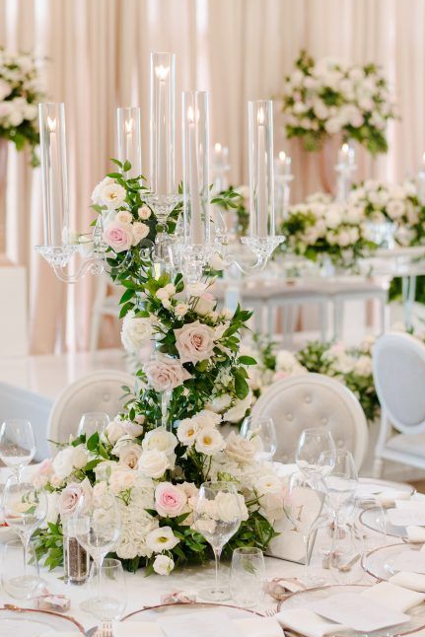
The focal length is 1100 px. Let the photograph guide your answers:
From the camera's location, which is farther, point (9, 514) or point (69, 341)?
point (69, 341)

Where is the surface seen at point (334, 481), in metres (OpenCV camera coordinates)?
(0.25, 0.34, 2.29)

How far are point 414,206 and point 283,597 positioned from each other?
4654 millimetres

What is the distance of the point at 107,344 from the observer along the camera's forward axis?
26.2 ft

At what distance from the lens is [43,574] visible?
7.55 feet

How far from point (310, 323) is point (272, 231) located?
6.51 m

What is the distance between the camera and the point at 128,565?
2338mm

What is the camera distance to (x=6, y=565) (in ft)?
7.42

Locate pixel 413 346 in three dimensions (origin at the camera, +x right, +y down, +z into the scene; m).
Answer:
(0.80, 0.11, 4.38)

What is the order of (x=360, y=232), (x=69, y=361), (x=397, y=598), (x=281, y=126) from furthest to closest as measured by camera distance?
(x=281, y=126)
(x=69, y=361)
(x=360, y=232)
(x=397, y=598)

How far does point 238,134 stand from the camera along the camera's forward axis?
8438 mm

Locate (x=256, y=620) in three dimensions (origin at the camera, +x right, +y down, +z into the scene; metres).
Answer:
(0.08, 0.54, 1.97)

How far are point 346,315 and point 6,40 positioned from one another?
343cm

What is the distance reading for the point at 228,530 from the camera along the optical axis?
2145 mm

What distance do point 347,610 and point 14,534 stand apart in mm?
843

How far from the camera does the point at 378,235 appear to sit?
638 cm

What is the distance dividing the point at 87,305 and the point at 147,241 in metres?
5.46

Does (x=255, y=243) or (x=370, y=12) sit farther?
(x=370, y=12)

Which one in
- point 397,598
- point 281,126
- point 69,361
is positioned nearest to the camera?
point 397,598

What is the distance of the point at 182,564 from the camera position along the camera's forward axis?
2367 mm

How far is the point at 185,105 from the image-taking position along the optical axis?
88.3 inches

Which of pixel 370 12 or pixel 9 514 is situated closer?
pixel 9 514

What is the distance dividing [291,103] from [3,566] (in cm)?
665
